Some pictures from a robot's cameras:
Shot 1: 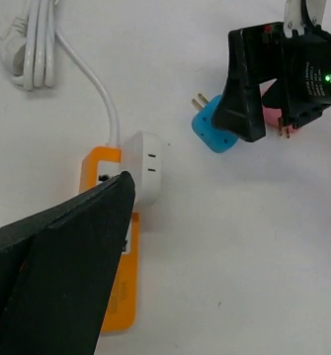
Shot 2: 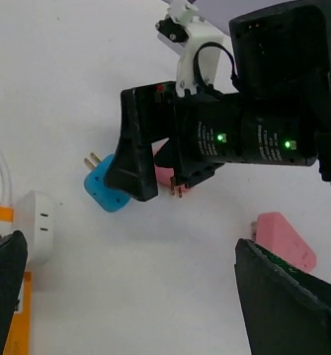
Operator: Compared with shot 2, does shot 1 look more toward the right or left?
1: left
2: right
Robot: 1
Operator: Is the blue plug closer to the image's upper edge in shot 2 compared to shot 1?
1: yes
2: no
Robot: 2
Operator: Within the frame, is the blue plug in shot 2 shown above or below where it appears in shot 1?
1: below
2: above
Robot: 1
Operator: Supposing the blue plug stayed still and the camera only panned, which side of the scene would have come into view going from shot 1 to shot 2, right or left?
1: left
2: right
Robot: 2
